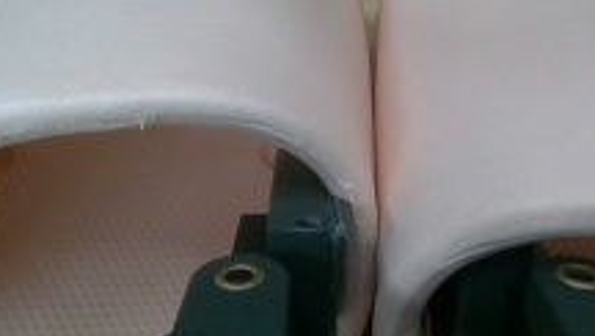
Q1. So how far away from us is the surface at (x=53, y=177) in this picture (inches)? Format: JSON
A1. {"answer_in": 6.5}

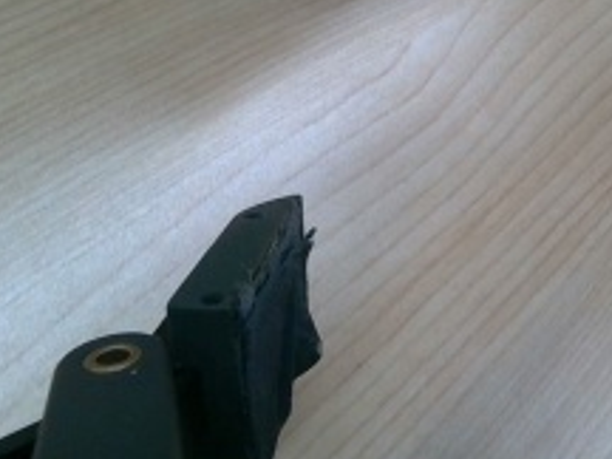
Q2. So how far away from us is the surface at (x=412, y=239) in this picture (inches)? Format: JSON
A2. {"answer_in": 6.2}

